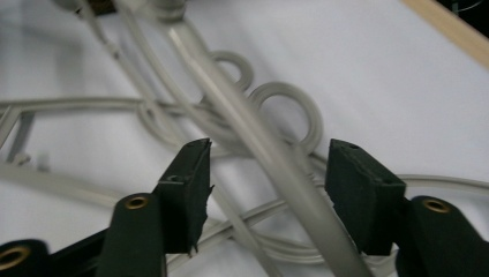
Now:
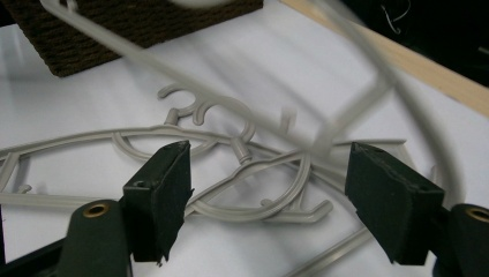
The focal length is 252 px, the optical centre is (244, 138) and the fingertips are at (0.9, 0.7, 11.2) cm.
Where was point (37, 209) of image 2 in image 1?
[36, 187]
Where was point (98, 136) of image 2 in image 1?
[112, 103]
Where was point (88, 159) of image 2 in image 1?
[99, 130]
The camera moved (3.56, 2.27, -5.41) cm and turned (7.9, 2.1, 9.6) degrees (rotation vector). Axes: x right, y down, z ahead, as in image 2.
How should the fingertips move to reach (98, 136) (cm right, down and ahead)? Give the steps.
Match in image 1: (112, 103)
Lens distortion: small
Corrected for the turn = (112, 103) rotated by (-7.9, -2.1, -9.6) degrees = (99, 161)
Shift in y = 161 - 136 = 25 px
Pixels from centre = 161 - 138 = 23 px
Depth = (focal length × move down - pixels from centre × move ahead) / shift = (252 × 2.27 - 23 × (-5.41)) / 25 = (572.04 - (-124.43)) / 25 = 696.47 / 25 = 27.9 cm
Right of the camera = (x - centre x) × depth / focal length = (98 - 244) × 27.9 / 252 = -16.2 cm
Down from the camera = (y - centre y) × depth / focal length = (136 - 138) × 27.9 / 252 = -0.2 cm
Offset = (right, down, depth) - fingertips = (-16.2, -0.2, 27.9) - (0.9, 0.7, 11.2) = (-17.1, -0.9, 16.7) cm
Between the fingers? no
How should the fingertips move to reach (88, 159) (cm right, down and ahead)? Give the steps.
Match in image 1: (99, 130)
Lens distortion: small
Corrected for the turn = (99, 130) rotated by (-7.9, -2.1, -9.6) degrees = (88, 191)
Shift in y = 191 - 159 = 32 px
Pixels from centre = 191 - 138 = 53 px
Depth = (focal length × move down - pixels from centre × move ahead) / shift = (252 × 2.27 - 53 × (-5.41)) / 32 = (572.04 - (-286.73)) / 32 = 858.77 / 32 = 26.8 cm
Right of the camera ≈ -16.8 cm
Down from the camera ≈ 2.3 cm
Offset = (right, down, depth) - fingertips = (-16.8, 2.3, 26.8) - (0.9, 0.7, 11.2) = (-17.7, 1.6, 15.6) cm
Between the fingers? no
